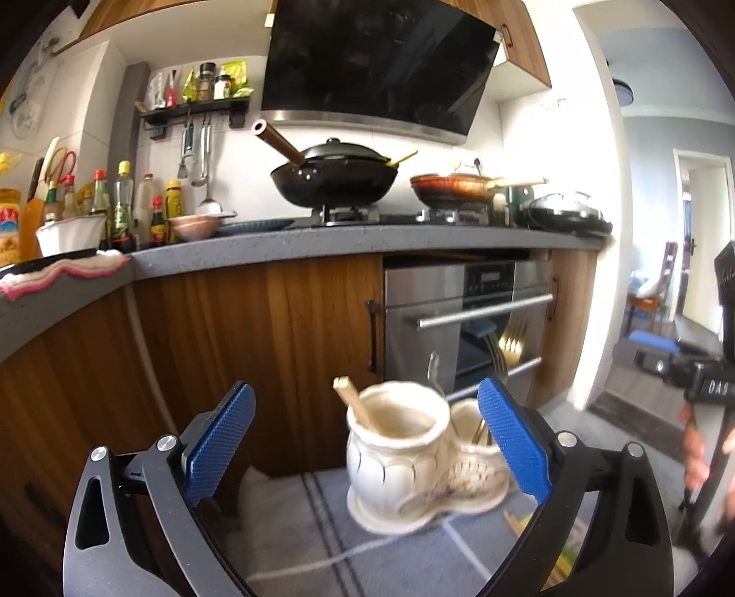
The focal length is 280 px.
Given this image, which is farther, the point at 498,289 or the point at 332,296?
the point at 498,289

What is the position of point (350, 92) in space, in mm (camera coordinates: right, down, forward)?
(-63, -762, 813)

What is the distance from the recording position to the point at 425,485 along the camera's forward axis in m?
0.20

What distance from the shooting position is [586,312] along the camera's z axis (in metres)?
0.96

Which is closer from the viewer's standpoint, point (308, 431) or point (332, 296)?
point (332, 296)

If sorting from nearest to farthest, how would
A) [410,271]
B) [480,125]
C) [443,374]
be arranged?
1. [410,271]
2. [443,374]
3. [480,125]

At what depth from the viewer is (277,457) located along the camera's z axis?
1.809 feet

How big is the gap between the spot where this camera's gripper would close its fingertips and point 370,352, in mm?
443

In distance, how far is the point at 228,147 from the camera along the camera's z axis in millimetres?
812

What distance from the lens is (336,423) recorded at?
1.918ft

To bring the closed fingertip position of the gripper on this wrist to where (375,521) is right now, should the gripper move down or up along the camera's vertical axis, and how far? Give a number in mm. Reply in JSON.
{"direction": "down", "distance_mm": 189}

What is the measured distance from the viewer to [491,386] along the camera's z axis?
99 mm

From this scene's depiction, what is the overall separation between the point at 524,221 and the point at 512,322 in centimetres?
49.0

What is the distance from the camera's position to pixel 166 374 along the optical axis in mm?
418

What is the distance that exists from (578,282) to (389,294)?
0.84 meters

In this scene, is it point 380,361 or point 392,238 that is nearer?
point 392,238

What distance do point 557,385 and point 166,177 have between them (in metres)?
1.75

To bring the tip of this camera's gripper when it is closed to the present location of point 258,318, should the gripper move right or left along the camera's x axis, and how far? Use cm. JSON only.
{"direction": "left", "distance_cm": 18.9}

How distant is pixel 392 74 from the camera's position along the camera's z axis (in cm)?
79.4

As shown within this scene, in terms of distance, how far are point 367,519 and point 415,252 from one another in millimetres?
511

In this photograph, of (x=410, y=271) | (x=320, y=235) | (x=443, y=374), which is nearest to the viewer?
(x=320, y=235)

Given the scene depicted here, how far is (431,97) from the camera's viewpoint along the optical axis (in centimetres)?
90.1

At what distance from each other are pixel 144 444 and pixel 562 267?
1.19m

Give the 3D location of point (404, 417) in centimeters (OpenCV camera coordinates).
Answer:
(3.4, 10.5, 24.5)

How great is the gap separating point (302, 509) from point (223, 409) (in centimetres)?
26.3

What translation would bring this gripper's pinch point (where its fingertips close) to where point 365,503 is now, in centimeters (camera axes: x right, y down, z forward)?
(-0.1, 15.3, 8.6)

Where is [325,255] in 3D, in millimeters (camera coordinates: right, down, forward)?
(-70, -80, 460)
